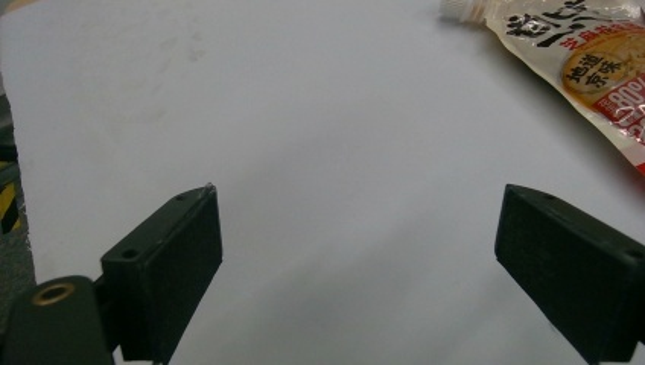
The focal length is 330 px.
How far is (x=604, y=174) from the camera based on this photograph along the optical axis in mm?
143

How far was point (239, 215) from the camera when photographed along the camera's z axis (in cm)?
15.6

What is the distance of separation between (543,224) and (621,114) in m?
0.109

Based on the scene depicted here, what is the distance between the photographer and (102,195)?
0.172m

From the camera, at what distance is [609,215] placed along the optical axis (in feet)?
0.439

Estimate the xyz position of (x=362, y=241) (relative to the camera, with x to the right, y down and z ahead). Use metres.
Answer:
(0.017, 0.025, 0.142)

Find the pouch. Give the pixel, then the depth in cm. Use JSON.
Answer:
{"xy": [578, 69], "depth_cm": 15.8}

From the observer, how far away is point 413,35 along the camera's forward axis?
0.209m

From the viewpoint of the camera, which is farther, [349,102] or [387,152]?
[349,102]

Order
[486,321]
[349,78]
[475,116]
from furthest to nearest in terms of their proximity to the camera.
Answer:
1. [349,78]
2. [475,116]
3. [486,321]

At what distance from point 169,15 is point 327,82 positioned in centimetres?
15.6

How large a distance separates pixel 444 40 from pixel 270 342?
19.3cm

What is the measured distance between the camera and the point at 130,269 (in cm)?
6.1

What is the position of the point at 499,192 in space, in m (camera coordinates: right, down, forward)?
(0.078, 0.004, 0.145)

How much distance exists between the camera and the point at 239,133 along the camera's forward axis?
184 millimetres

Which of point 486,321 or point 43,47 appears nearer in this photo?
point 486,321

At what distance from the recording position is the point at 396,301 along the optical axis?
12.7 centimetres

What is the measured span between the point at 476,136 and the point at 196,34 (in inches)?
8.04
